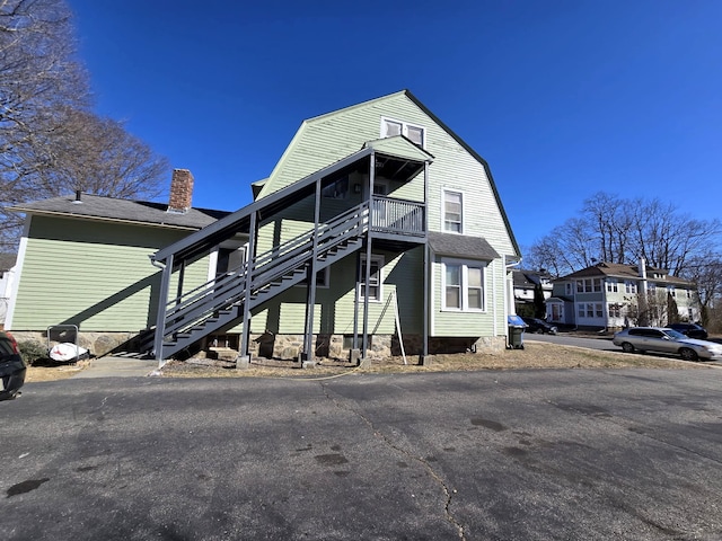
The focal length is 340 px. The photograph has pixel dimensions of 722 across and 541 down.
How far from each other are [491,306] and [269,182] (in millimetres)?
10098

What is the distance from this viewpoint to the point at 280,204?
11.8 m

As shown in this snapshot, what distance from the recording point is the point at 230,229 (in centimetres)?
1118

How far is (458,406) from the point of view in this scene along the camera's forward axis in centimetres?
661

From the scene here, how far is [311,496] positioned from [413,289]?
1097 centimetres

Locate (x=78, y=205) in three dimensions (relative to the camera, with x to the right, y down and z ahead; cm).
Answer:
(-935, -215, 1109)

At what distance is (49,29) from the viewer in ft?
48.2

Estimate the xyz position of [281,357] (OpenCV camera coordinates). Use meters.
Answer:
(-2.76, 3.03, 11.62)

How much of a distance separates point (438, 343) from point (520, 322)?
227 inches

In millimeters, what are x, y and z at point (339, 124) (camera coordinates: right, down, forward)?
(-903, -5999, 13766)

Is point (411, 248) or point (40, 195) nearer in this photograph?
point (411, 248)

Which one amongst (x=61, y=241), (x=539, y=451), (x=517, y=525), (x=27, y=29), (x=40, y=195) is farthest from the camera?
(x=40, y=195)

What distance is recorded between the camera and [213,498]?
3.06 metres

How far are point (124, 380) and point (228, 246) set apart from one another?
18.8 feet

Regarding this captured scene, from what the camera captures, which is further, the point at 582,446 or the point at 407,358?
the point at 407,358

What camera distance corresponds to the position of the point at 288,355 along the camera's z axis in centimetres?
1175

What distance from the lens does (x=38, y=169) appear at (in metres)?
16.4

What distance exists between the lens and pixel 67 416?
5184mm

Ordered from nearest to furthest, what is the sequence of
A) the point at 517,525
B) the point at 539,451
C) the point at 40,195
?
the point at 517,525 < the point at 539,451 < the point at 40,195

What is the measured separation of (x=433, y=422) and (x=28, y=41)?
22.0 m

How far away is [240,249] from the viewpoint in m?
12.2

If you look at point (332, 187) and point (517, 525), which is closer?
point (517, 525)

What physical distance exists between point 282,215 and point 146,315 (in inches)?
223
